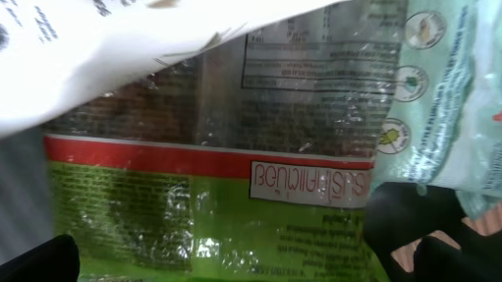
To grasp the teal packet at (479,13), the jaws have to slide right.
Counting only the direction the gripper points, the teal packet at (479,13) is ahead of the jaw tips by 4.2 centimeters.
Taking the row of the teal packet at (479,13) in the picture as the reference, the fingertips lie below it.
